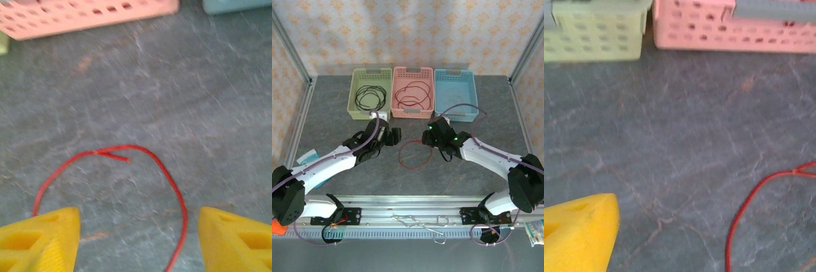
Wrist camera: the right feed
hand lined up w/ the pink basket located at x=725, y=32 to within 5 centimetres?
Yes.
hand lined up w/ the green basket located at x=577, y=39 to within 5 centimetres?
No.
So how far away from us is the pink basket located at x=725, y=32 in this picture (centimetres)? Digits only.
26.0
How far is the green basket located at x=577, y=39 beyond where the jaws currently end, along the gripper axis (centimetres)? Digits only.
14.9
